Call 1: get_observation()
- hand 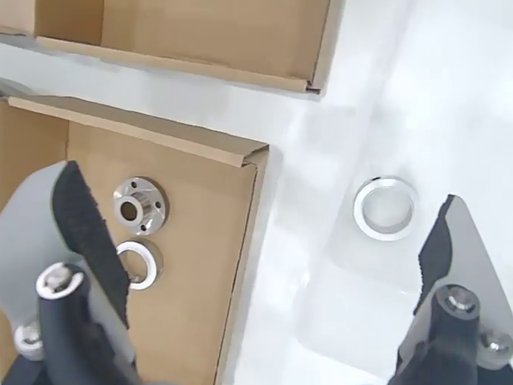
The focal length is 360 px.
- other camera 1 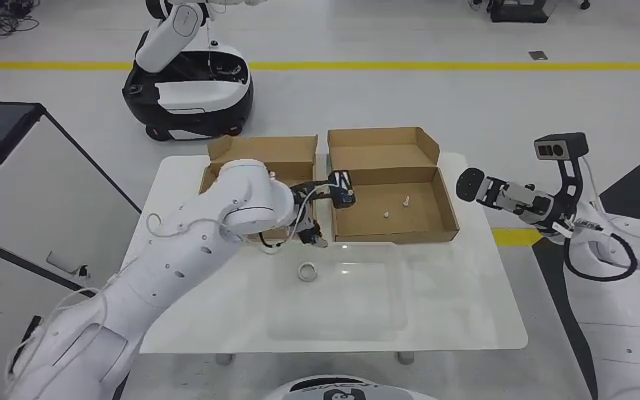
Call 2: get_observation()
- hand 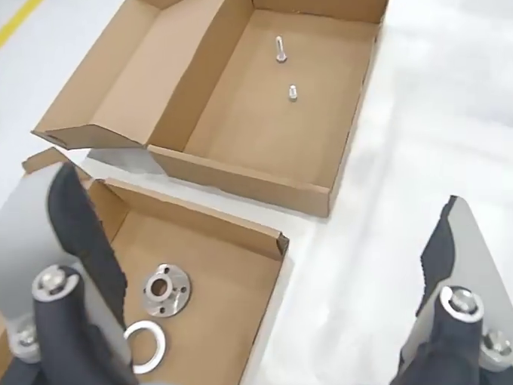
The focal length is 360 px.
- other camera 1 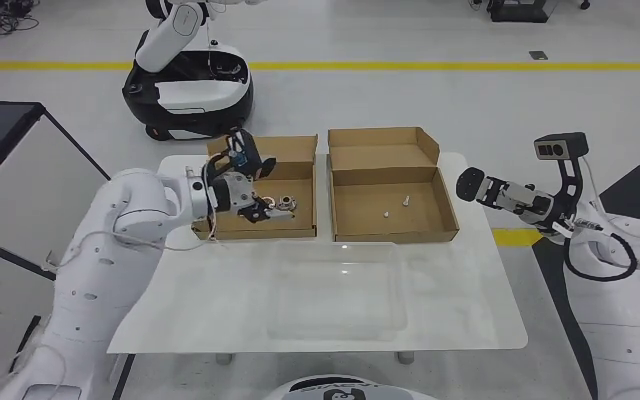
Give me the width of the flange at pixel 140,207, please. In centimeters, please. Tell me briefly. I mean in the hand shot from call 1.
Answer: The flange at pixel 140,207: about 5.5 centimetres.
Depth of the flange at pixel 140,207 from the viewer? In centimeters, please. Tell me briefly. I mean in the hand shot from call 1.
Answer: The camera is 32.0 centimetres from the flange at pixel 140,207.
